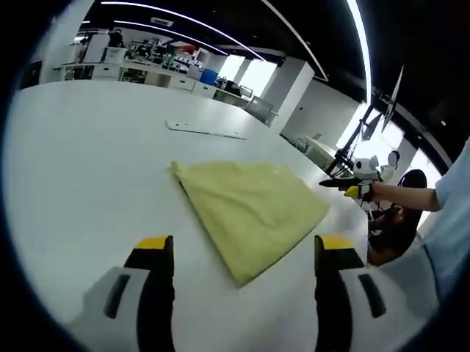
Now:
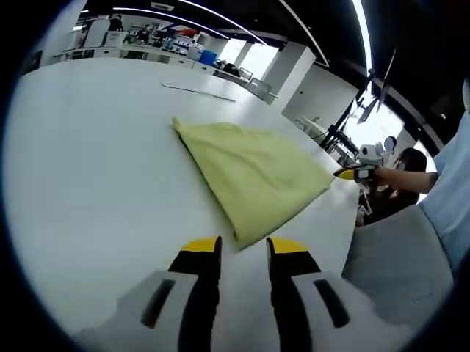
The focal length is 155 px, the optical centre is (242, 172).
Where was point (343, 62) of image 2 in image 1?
[341, 76]
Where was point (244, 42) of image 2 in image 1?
[242, 59]
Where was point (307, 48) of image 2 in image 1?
[306, 63]
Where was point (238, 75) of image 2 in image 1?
[239, 94]
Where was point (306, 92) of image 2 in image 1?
[306, 108]
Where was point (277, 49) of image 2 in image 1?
[275, 65]
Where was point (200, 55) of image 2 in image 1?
[200, 74]
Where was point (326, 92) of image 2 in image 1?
[326, 107]
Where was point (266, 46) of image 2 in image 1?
[265, 62]
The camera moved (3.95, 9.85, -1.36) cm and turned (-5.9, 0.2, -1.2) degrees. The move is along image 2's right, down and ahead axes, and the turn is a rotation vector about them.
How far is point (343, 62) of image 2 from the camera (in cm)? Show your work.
In image 1: (341, 76)
Lens distortion: too large to triangulate
Depth ≈ 269.8 cm
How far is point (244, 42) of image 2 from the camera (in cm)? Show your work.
In image 1: (242, 59)
Lens distortion: too large to triangulate
Depth ≈ 466.7 cm
